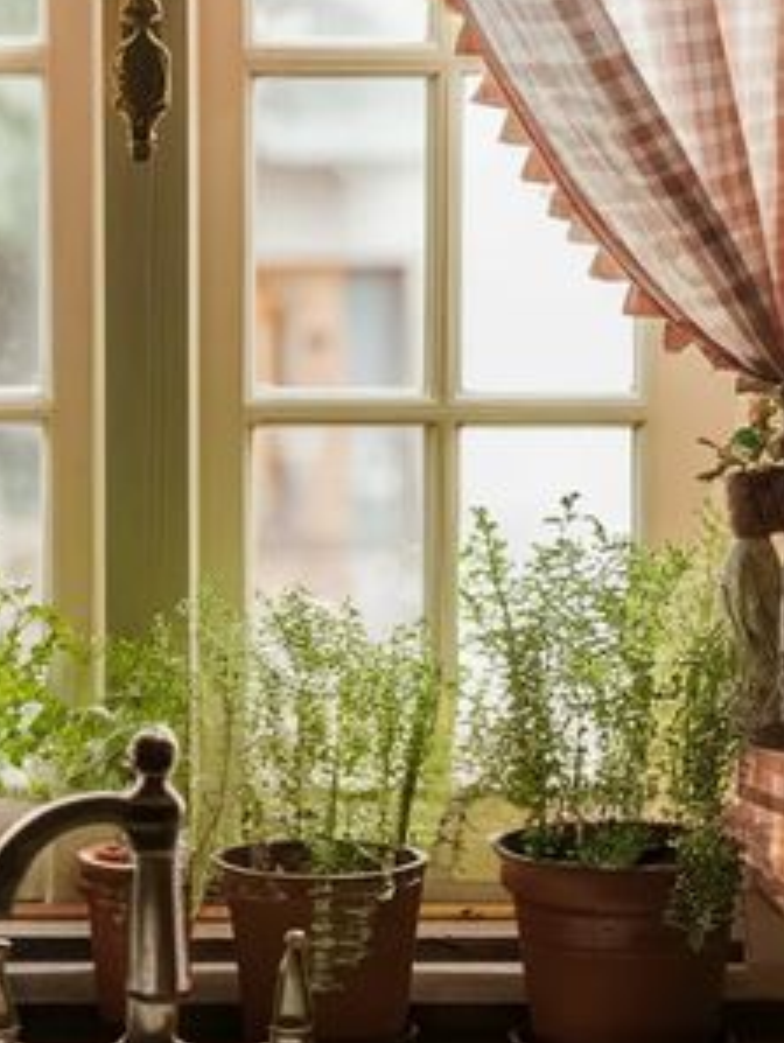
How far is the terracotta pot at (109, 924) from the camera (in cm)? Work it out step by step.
Endpoints: (110, 839), (110, 1032)
True span: about 17.3 cm
Apparent span = 1032 - 839 = 193 px
Focal length: about 2930 px
Distance = focal length * true span / apparent span = 2930 * 17.3 / 193 = 262.6 cm
